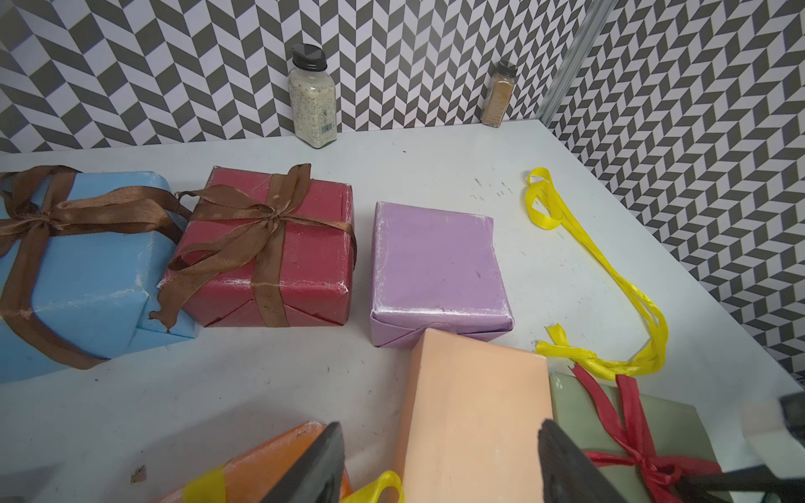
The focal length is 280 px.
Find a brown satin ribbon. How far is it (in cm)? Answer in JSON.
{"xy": [255, 239], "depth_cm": 24.6}
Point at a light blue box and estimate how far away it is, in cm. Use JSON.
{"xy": [96, 290], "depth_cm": 19.8}
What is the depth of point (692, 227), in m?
0.564
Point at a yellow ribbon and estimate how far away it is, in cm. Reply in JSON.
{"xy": [647, 362], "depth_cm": 38.4}
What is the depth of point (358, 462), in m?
0.246
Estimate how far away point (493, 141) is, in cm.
63.7
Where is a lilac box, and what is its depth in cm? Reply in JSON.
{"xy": [437, 281], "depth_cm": 27.5}
